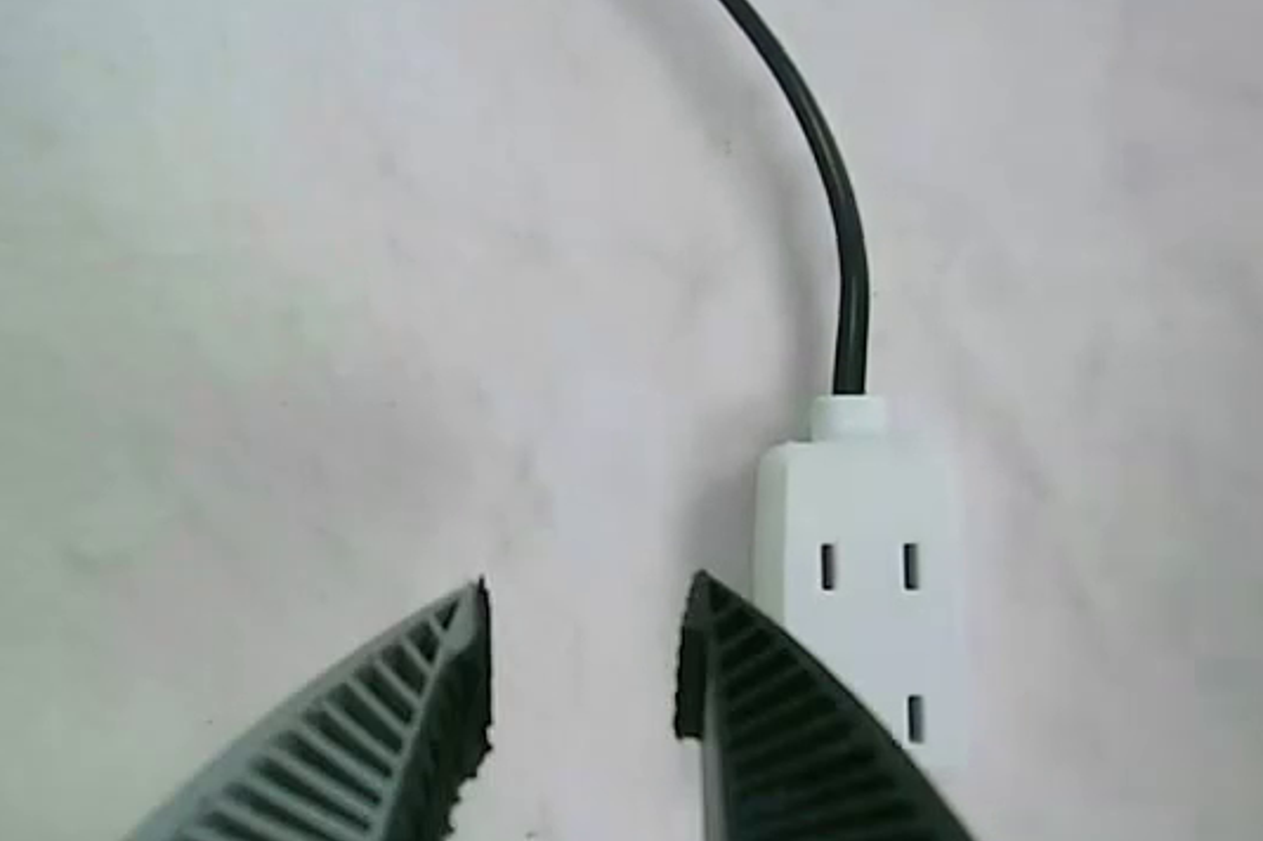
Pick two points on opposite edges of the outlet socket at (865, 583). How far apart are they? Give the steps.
Physical size ≈ 2.9 cm
Opposite edges: (754, 583), (962, 583)
Size in the image = 962 - 754 = 208 px
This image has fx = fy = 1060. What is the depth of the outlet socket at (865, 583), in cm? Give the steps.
Distance = focal length · physical size / size in the image = 1060 · 2.9 / 208 = 14.8 cm
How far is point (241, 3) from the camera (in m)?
0.185
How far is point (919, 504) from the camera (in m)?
0.155
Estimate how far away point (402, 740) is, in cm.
10.1
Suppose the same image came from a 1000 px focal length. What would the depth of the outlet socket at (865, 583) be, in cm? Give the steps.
Distance = focal length · physical size / size in the image = 1000 · 2.9 / 208 = 13.9 cm
